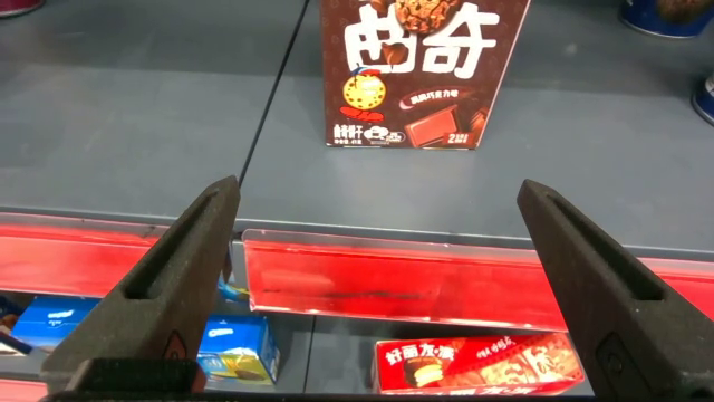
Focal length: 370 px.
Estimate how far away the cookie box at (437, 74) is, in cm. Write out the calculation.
True span ≈ 8.8 cm
Opposite edges: (324, 74), (504, 74)
Span in the image = 504 - 324 = 180 px
Distance = focal length · true span / span in the image = 370 · 8.8 / 180 = 18.1 cm
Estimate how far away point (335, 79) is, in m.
0.180
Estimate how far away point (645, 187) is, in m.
0.201
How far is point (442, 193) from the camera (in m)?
0.197
